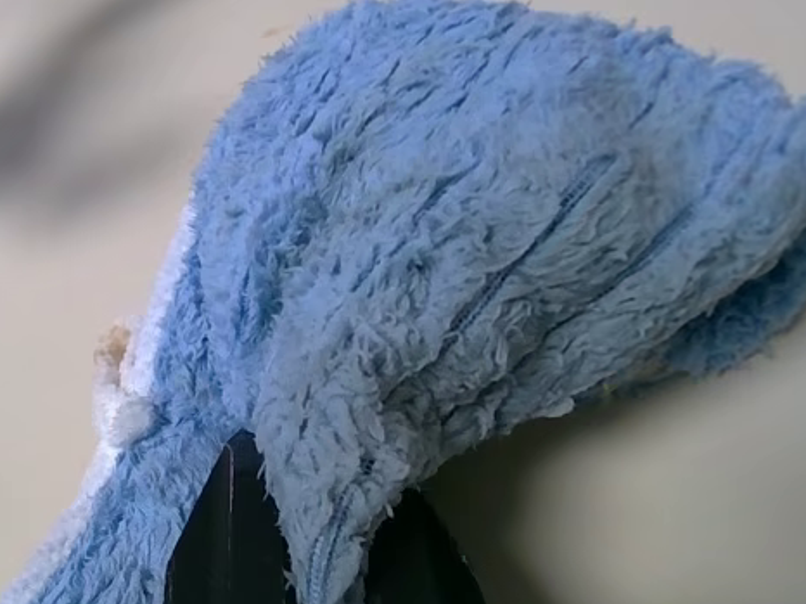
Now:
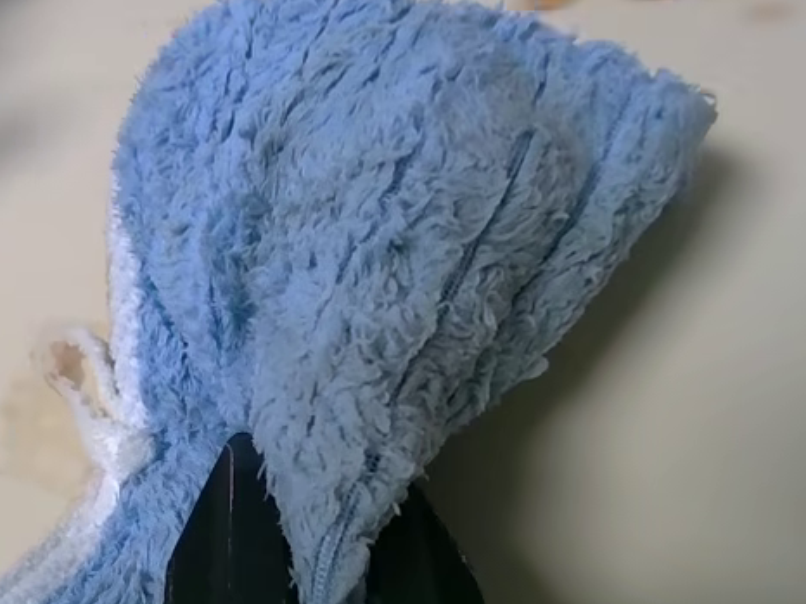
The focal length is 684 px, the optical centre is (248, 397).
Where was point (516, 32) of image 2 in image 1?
moved
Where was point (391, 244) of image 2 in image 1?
moved
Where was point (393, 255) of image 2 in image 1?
moved
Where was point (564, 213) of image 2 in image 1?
moved
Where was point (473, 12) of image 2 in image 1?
moved
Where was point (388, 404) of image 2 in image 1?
moved
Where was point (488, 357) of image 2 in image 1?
moved
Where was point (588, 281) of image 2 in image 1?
moved
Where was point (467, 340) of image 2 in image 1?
moved
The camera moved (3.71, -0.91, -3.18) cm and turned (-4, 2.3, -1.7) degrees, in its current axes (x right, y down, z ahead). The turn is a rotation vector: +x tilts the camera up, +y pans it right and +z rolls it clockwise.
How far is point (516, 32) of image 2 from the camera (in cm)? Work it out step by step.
In image 1: it moved, so can't triangulate
Estimated depth ≈ 10.5 cm
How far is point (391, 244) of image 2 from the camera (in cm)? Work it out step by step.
In image 1: it moved, so can't triangulate
Estimated depth ≈ 9.8 cm
